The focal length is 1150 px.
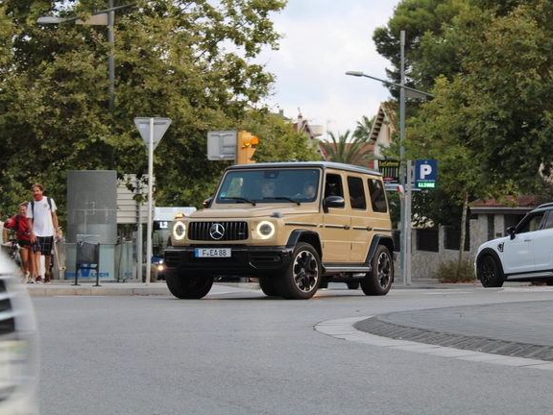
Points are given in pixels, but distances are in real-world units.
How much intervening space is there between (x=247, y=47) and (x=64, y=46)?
5746 mm

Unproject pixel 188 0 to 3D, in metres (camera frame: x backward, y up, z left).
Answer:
(-35.68, 6.43, 2.73)

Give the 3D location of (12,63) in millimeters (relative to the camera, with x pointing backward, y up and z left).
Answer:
(-33667, 4204, 7748)

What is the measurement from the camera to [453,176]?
4363cm

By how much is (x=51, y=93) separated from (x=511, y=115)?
12.9m

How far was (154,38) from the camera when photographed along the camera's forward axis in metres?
32.2

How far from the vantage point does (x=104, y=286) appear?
19.8m

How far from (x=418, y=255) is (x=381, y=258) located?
43.0m

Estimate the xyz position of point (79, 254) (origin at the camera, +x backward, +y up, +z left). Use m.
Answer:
(-20.78, -0.84, 3.57)

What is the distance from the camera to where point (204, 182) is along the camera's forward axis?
3483 cm

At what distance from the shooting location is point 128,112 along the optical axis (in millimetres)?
32227

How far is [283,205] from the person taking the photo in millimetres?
16172

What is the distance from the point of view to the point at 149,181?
19.7 metres

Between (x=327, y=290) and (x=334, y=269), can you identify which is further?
(x=327, y=290)

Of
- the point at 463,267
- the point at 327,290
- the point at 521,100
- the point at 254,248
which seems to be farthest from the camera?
the point at 463,267

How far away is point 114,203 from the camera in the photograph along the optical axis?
24.9m

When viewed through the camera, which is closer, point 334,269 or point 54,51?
point 334,269

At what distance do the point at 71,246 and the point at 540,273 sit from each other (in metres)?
9.41

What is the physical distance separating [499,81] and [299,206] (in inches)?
602

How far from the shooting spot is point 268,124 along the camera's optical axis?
124 feet

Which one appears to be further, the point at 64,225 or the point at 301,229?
the point at 64,225

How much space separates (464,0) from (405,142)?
2699 centimetres

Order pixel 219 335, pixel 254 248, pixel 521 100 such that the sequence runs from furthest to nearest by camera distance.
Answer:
pixel 521 100 → pixel 254 248 → pixel 219 335
